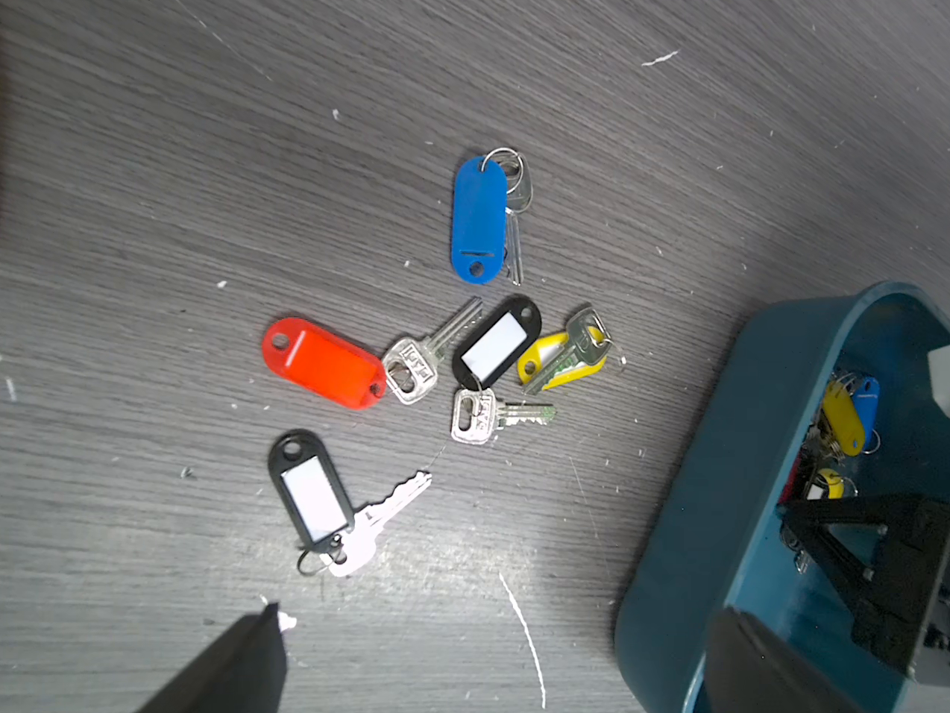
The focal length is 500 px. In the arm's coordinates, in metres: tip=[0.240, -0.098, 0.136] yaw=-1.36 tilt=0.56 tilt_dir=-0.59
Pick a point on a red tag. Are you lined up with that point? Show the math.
Red tag: at (311, 357)
Where the gripper would land: (361, 467)
Offset right in the picture ~ -0.019 m
Offset up in the picture ~ 0.044 m
Picture right, in the arm's axes = (cos(yaw), sin(yaw)) = (cos(-1.36), sin(-1.36)) = (0.209, -0.978)
Picture up, in the arm's axes = (-sin(yaw), cos(yaw)) = (0.978, 0.209)
Move = offset right * picture right + offset up * picture up = -0.019 * (0.209, -0.978) + 0.044 * (0.978, 0.209) = (0.039, 0.028) m
Target = tip + move = (0.240, -0.098) + (0.039, 0.028) = (0.279, -0.070) m
Length of the move = sqrt(0.039**2 + 0.028**2) = 0.048 m
Lined up (within 0.02 m)? 0.048 >= 0.02, so no
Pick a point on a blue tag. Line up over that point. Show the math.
Blue tag: at (480, 189)
Where the gripper would land: (361, 467)
Offset right in the picture ~ 0.049 m
Offset up in the picture ~ 0.107 m
Picture right, in the arm's axes = (cos(yaw), sin(yaw)) = (cos(-1.36), sin(-1.36)) = (0.209, -0.978)
Picture up, in the arm's axes = (-sin(yaw), cos(yaw)) = (0.978, 0.209)
Move = offset right * picture right + offset up * picture up = 0.049 * (0.209, -0.978) + 0.107 * (0.978, 0.209) = (0.115, -0.026) m
Target = tip + move = (0.240, -0.098) + (0.115, -0.026) = (0.355, -0.124) m
Length of the move = sqrt(0.115**2 + (-0.026)**2) = 0.118 m
Lined up before moving (within 0.02 m)? 0.118 >= 0.02, so no
